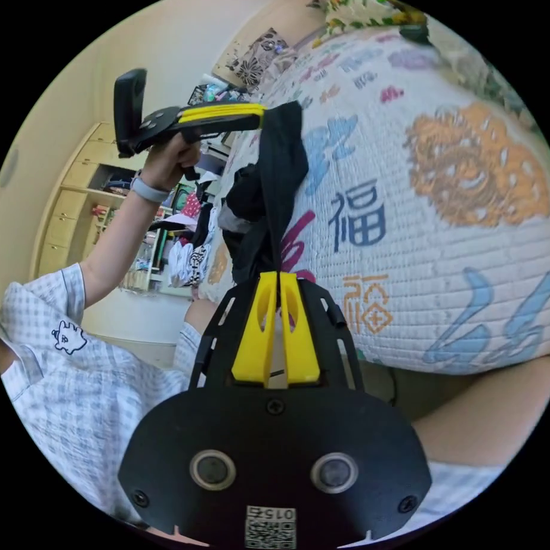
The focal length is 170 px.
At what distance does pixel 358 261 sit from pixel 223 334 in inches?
5.98

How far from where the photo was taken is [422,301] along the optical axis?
10.7 centimetres

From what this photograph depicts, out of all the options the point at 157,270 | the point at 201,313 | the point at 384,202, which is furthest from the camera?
the point at 157,270

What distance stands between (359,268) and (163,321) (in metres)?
3.000

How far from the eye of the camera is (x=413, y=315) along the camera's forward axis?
0.112m

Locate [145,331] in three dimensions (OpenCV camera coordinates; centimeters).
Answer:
(-209.1, 90.2, 214.9)

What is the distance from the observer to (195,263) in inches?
26.51

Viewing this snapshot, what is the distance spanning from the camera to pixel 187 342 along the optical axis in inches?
15.66

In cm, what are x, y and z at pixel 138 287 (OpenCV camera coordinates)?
(-181.5, 16.3, 178.6)

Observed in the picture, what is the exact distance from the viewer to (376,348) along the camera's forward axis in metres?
0.141

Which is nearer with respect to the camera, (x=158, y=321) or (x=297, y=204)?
(x=297, y=204)

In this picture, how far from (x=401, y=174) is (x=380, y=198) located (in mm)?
37

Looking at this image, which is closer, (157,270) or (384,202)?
(384,202)

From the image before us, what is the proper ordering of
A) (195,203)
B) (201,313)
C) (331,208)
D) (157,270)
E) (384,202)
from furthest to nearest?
(157,270) > (195,203) > (201,313) > (331,208) > (384,202)

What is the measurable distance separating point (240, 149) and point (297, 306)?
93.7 centimetres

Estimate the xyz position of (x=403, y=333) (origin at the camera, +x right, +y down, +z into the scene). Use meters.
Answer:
(0.114, 0.051, 0.118)

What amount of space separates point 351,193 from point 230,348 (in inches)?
8.19

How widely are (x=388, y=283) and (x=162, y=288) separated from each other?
99.64 inches

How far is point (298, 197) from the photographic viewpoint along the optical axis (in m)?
0.263

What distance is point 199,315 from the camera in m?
0.483

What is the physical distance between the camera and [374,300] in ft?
0.474

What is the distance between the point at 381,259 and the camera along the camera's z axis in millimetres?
144

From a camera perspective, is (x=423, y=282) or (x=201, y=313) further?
(x=201, y=313)
